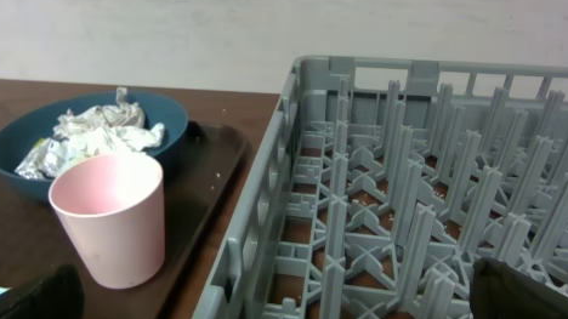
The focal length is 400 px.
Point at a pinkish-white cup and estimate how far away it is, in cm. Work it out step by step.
Pixel: (106, 194)
Edge pixels: (104, 156), (110, 288)
Apparent span = sqrt((110 - 104)^2 + (288 - 156)^2) = 132 px
Actual span: about 9.8 cm
Distance = focal length * actual span / apparent span = 400 * 9.8 / 132 = 29.7 cm
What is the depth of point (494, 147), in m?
0.43
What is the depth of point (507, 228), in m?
0.24
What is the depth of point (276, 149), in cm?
30.2
